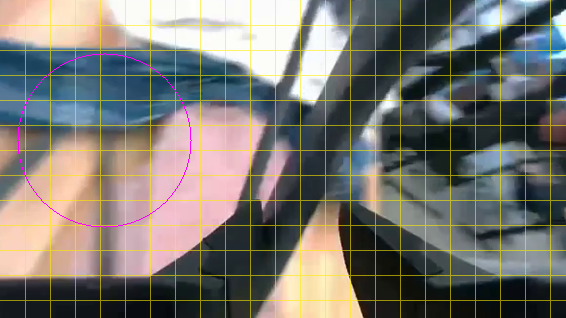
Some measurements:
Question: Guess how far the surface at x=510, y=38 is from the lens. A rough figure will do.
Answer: 65 centimetres

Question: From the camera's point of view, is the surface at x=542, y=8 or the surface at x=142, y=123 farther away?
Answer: the surface at x=542, y=8

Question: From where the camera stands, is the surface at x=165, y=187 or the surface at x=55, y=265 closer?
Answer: the surface at x=55, y=265

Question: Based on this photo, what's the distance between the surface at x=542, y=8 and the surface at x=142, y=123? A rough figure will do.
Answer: 74 centimetres

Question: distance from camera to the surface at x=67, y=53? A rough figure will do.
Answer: 35 centimetres

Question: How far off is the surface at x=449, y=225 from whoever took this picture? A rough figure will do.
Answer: 264 centimetres

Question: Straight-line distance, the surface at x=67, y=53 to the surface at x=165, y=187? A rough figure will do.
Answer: 19 centimetres

